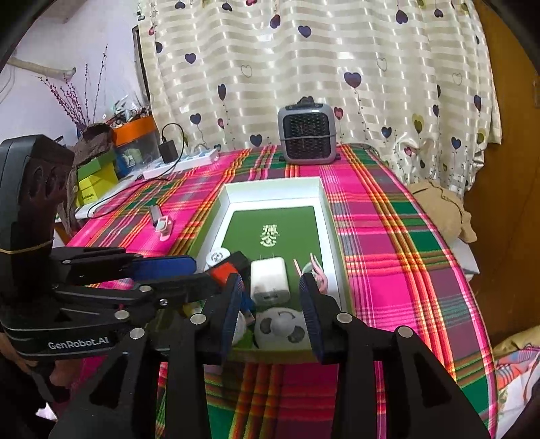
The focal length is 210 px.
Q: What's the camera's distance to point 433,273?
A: It's roughly 163mm from the lens.
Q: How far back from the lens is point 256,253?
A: I'd say 233mm.
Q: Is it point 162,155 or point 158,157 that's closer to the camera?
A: Point 162,155 is the nearer one.
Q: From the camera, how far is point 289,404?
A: The depth is 105mm.
